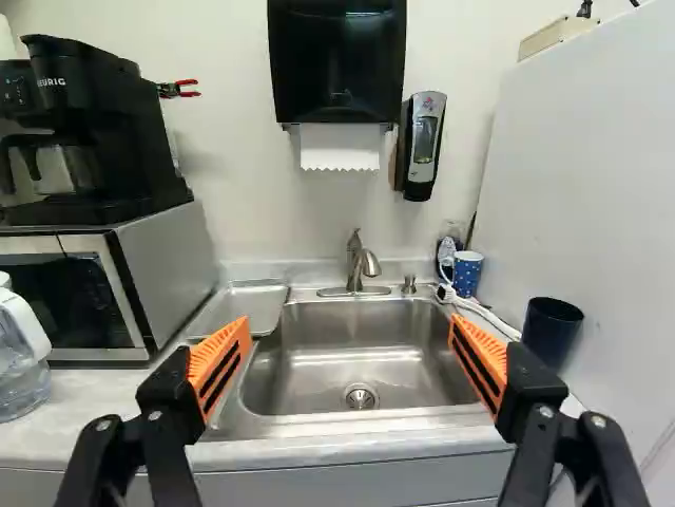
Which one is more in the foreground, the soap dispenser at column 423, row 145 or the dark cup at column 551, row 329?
The dark cup.

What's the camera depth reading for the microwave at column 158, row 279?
59.2 centimeters.

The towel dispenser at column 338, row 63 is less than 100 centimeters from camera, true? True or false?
True.

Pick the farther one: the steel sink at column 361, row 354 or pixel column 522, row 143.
The steel sink at column 361, row 354.

